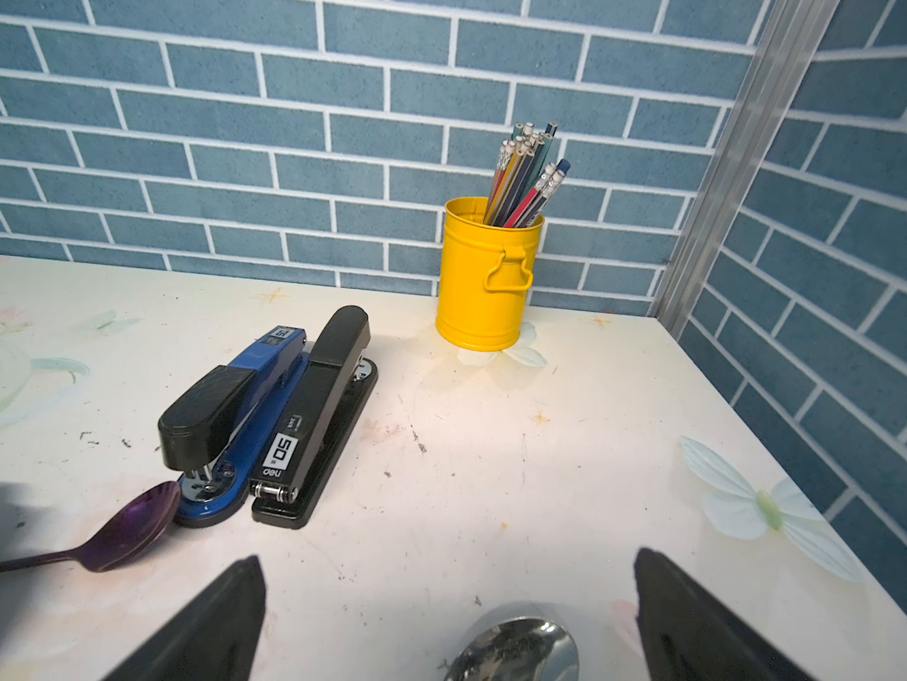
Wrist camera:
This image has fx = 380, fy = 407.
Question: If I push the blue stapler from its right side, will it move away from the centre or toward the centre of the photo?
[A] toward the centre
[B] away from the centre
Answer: [B]

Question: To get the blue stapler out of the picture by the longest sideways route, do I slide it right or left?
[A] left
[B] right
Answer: [B]

